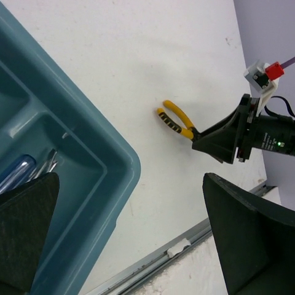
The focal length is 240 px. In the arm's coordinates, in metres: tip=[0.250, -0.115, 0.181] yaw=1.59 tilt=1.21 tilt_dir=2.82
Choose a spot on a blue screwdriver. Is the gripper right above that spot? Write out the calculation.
Blue screwdriver: pixel (9, 178)
Spot straight below the gripper: (30, 187)
Gap right in the image ≈ -0.030 m
Gap up in the image ≈ 0.008 m
Image right, in the arm's axes = (cos(yaw), sin(yaw)) = (cos(1.59), sin(1.59)) = (-0.019, 1.000)
Image up, in the arm's axes = (-sin(yaw), cos(yaw)) = (-1.000, -0.019)
Move = gap right * image right + gap up * image up = -0.030 * (-0.019, 1.000) + 0.008 * (-1.000, -0.019) = (-0.007, -0.030) m
New position = tip + move = (0.250, -0.115) + (-0.007, -0.030) = (0.243, -0.145) m
Distance to move = sqrt((-0.007)^2 + (-0.030)^2) = 0.031 m
Lined up (within 0.02 m)? 0.031 >= 0.02, so no
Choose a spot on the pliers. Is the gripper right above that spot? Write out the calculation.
Pliers: pixel (185, 131)
Spot straight below the gripper: (30, 187)
Gap right in the image ≈ 0.258 m
Gap up in the image ≈ 0.108 m
Image right, in the arm's axes = (cos(yaw), sin(yaw)) = (cos(1.59), sin(1.59)) = (-0.019, 1.000)
Image up, in the arm's axes = (-sin(yaw), cos(yaw)) = (-1.000, -0.019)
Move = gap right * image right + gap up * image up = 0.258 * (-0.019, 1.000) + 0.108 * (-1.000, -0.019) = (-0.113, 0.256) m
New position = tip + move = (0.250, -0.115) + (-0.113, 0.256) = (0.137, 0.141) m
Distance to move = sqrt((-0.113)^2 + 0.256^2) = 0.280 m
Lined up (within 0.02 m)? 0.280 >= 0.02, so no
